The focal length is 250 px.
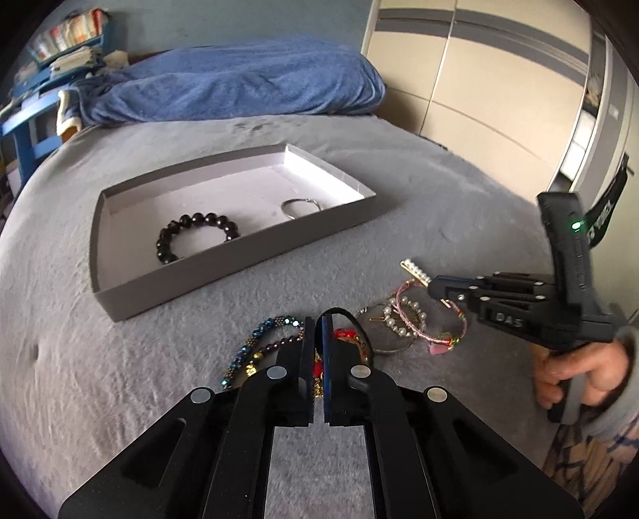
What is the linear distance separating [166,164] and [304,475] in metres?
0.467

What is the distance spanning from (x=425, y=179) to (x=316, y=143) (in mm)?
259

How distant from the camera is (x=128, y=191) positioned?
0.764 ft

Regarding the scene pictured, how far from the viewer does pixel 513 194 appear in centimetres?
55.0

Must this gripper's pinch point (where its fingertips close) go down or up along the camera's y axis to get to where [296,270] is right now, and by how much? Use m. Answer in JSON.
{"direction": "up", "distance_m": 0.029}

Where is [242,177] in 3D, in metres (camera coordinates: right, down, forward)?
(-0.110, -0.124, 0.325)

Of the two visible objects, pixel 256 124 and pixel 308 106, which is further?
pixel 308 106

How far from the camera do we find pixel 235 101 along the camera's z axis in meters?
0.720

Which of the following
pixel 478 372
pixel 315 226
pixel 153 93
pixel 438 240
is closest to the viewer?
pixel 478 372

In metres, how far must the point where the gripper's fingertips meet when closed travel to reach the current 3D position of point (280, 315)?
0.050

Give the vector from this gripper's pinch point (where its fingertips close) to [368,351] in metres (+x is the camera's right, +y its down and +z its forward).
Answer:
(0.035, 0.027, 0.034)

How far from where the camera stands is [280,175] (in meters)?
0.341

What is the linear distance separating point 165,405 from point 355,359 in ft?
0.399

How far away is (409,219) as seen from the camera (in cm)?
31.8

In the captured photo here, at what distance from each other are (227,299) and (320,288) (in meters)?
0.076

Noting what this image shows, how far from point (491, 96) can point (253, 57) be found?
1.219 meters

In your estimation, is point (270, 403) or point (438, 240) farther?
point (438, 240)

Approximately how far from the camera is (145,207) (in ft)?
0.809

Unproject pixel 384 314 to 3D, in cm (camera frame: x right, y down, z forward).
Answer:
(5.2, 4.1, 19.3)

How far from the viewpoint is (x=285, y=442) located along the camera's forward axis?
112 mm

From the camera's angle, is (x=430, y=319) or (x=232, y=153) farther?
(x=232, y=153)

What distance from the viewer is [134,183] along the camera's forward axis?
9.26 inches

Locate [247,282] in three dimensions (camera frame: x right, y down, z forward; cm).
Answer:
(-6.0, 1.5, 19.6)

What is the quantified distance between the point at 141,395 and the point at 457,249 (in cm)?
35.9

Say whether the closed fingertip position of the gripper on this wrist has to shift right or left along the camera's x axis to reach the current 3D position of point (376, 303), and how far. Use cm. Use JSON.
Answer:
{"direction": "right", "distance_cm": 4.7}

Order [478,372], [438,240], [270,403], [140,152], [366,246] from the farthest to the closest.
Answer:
[140,152]
[438,240]
[366,246]
[478,372]
[270,403]

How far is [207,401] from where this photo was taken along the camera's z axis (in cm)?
6.2
